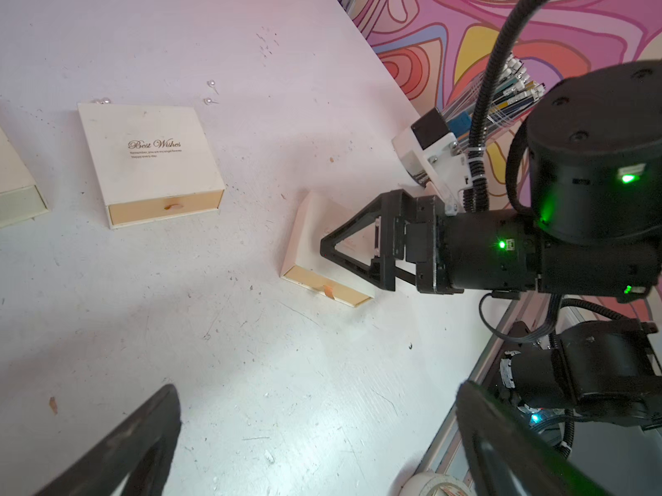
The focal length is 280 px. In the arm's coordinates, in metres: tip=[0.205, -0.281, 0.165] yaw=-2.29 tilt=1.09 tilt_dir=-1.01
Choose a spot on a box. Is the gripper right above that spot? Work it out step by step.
Box: at (157, 171)
Spot straight below the gripper: (217, 414)
Offset right in the image ~ -0.086 m
Offset up in the image ~ 0.160 m
Image right, in the arm's axes = (cos(yaw), sin(yaw)) = (cos(-2.29), sin(-2.29)) = (-0.659, -0.752)
Image up, in the arm's axes = (-sin(yaw), cos(yaw)) = (0.752, -0.659)
Move = offset right * image right + offset up * image up = -0.086 * (-0.659, -0.752) + 0.160 * (0.752, -0.659) = (0.177, -0.041) m
Goal = tip + move = (0.205, -0.281) + (0.177, -0.041) = (0.382, -0.322) m
Length of the move = sqrt(0.177**2 + (-0.041)**2) = 0.182 m
Lined up (within 0.02 m)? 0.182 >= 0.02, so no
